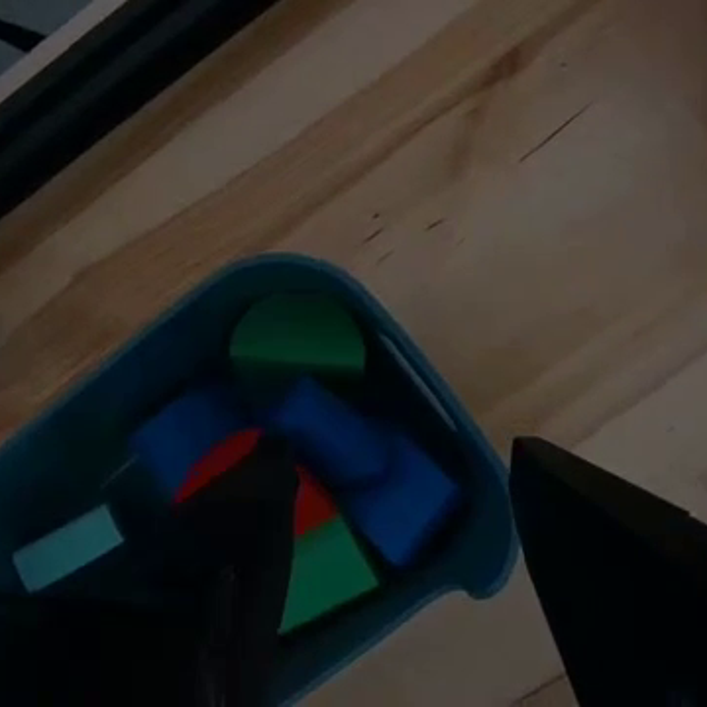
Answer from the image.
**hand lined up w/ the green block located at x=297, y=332 to within 46mm? Return a boolean.**
true

**Does the TCP fall short of the green block located at x=297, y=332 after 43mm along its heading? Return a boolean.**
true

**Must the end effector translate rightward to align with the red block located at x=315, y=507? Return a boolean.**
false

**my fingertips and the blue block located at x=397, y=511: how far apart in mm?**
approx. 76mm

**In the wrist cam, what up/down offset separates the end effector's pointing axis from the teal bin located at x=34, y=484 in mm?**
down: 44mm

**up or down, tool frame, gripper line to the red block located at x=315, y=507, how far
Give it in mm.**
down: 45mm

